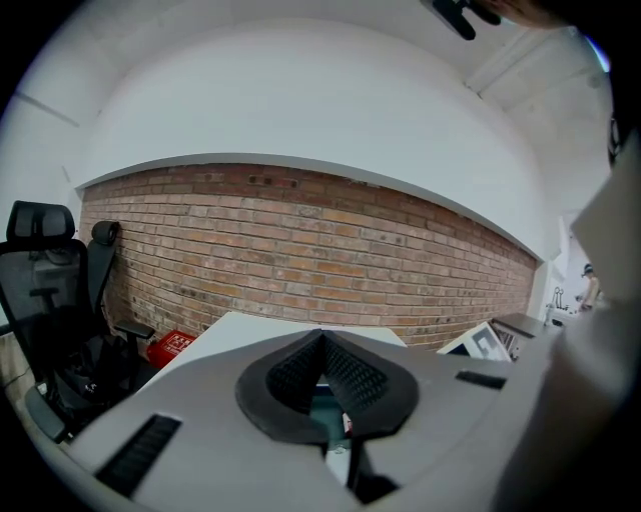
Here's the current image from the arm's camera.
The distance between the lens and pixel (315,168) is 571 mm.
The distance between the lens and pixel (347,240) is 668 mm.
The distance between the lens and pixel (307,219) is 651 mm.
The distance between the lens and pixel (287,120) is 480 mm.
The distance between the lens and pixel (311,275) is 665 mm.
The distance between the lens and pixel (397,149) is 520 mm.
